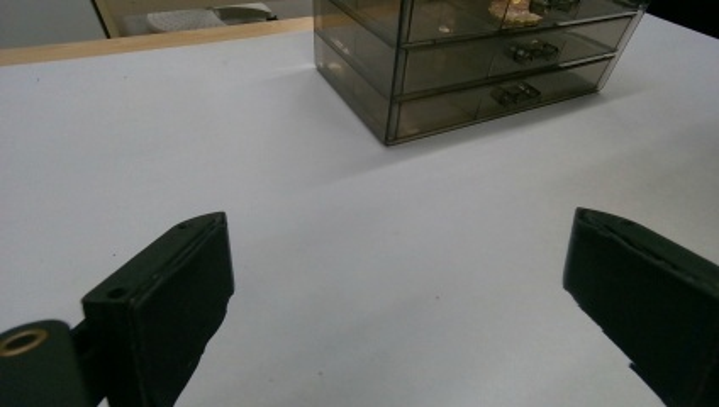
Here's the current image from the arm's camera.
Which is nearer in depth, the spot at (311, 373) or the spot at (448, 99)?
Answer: the spot at (311, 373)
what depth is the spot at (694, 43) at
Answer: 0.450 m
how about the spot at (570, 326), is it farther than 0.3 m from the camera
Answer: nope
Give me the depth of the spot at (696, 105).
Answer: 0.336 m
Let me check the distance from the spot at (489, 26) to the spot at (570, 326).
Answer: 0.183 m
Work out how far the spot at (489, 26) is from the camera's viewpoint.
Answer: 0.234 m
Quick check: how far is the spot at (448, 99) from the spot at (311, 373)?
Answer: 0.197 m
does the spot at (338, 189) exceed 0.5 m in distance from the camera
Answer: nope
